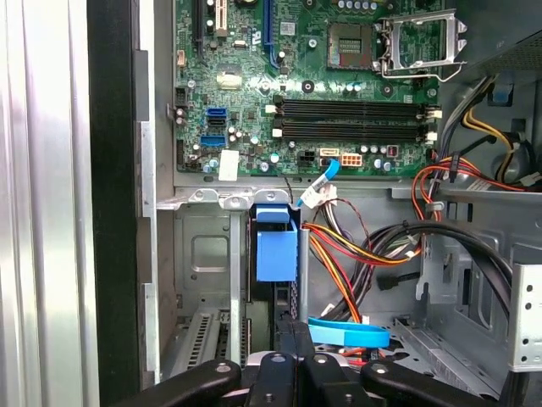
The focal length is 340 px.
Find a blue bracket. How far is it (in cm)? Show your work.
Location: (330, 332)
Opposite edges: (347, 346), (349, 323)
Size in the image = √((349 − 347)² + (346 − 323)²) = 23 px
Actual size ≈ 1.3 cm
Depth = focal length × actual size / size in the image = 340 × 1.3 / 23 = 19.2 cm
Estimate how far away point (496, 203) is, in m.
0.241
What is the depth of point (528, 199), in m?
0.208
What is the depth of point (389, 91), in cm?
31.1
